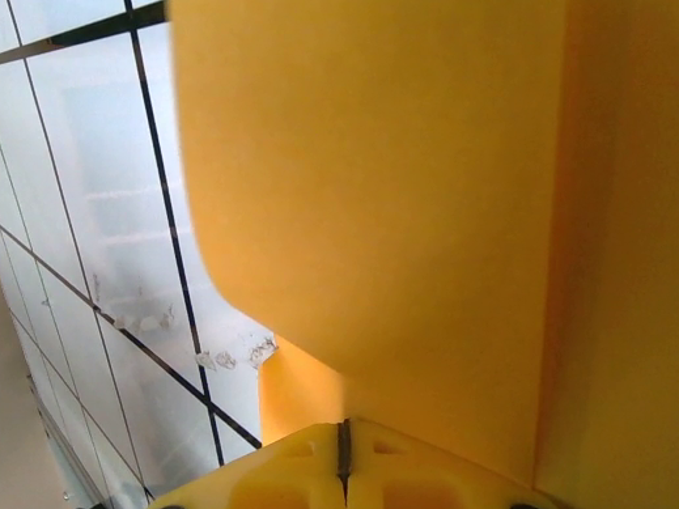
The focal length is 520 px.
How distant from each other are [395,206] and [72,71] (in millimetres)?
126

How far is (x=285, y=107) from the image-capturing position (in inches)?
3.08

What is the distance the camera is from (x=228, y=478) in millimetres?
70

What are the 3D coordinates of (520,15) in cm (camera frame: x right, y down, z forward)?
(1.8, -2.4, 5.1)

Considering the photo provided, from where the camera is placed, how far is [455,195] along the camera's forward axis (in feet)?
0.204

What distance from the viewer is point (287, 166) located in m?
0.083

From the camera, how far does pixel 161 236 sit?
13.6 cm

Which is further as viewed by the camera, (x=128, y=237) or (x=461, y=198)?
(x=128, y=237)

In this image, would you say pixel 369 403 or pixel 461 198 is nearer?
pixel 461 198

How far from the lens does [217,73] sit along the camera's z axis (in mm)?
89

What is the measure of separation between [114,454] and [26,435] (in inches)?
13.70

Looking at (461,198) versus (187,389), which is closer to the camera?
(461,198)

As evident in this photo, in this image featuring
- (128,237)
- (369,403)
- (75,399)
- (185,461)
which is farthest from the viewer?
(75,399)

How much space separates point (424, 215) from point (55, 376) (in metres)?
0.389

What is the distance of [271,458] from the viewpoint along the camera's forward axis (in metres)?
0.075

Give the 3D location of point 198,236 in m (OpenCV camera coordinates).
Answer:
(-0.031, -0.004, 0.114)

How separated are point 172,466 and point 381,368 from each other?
6.14 inches

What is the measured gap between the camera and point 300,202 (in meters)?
0.083

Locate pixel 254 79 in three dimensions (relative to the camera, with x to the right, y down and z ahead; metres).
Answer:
(-0.013, -0.028, 0.081)

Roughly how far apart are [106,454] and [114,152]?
23.9 cm

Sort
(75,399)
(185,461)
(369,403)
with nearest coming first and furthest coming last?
(369,403) < (185,461) < (75,399)

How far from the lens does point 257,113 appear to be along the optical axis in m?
0.084

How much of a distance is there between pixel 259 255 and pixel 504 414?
0.168 ft
